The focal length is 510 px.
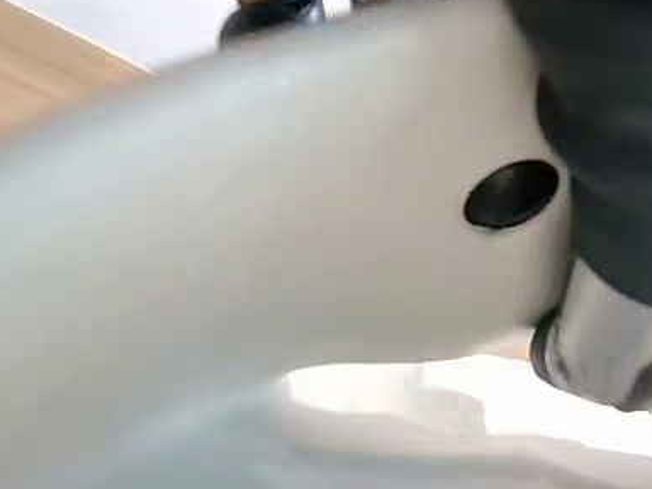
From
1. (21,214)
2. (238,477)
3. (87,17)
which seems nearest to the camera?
(21,214)

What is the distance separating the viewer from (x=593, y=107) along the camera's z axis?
1.90 inches

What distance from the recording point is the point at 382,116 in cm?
4.9

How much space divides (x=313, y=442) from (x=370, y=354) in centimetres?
2.7

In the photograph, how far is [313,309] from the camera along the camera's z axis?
56mm

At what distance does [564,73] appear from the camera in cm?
5.1

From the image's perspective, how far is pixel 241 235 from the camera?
0.049 meters

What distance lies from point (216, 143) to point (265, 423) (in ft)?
0.141

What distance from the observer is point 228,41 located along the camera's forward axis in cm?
8.2

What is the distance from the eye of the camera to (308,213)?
5.0 centimetres

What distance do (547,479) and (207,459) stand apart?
51 millimetres

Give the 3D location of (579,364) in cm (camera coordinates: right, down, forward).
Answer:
(2.7, 1.3, 5.1)

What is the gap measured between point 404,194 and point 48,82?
8.0 centimetres

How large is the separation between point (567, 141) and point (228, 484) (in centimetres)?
6.6

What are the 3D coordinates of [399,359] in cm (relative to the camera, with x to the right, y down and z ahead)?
(0.9, 1.4, 6.3)

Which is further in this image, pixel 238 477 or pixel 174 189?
pixel 238 477

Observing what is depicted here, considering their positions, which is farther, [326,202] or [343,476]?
[343,476]

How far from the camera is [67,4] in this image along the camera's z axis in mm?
142

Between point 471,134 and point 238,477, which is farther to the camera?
point 238,477

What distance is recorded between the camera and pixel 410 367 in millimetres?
87

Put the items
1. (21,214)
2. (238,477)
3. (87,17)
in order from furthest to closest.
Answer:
(87,17), (238,477), (21,214)

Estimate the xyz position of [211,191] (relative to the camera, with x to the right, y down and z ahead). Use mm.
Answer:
(-10, -5, 48)
